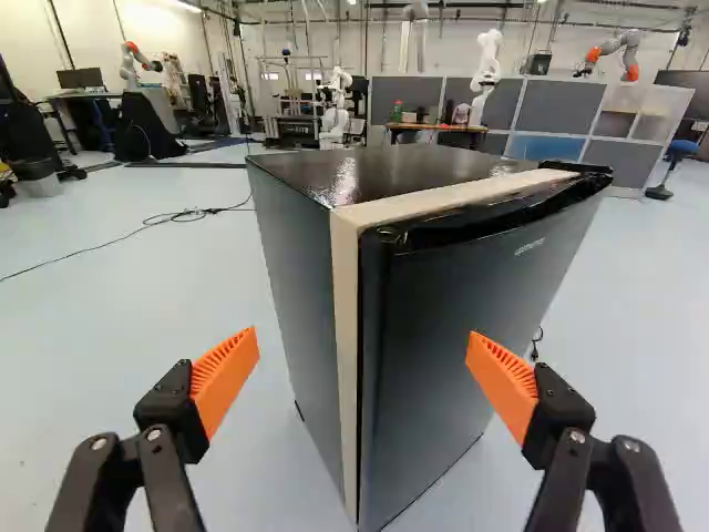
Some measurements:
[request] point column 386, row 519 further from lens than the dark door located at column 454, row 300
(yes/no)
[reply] yes
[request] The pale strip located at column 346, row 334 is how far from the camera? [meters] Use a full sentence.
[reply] From where the picture was taken, the pale strip located at column 346, row 334 is about 0.315 m away.
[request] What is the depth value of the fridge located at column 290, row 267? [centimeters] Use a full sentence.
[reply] The distance between the lens and the fridge located at column 290, row 267 is 43.8 cm.
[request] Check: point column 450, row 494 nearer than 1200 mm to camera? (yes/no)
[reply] yes
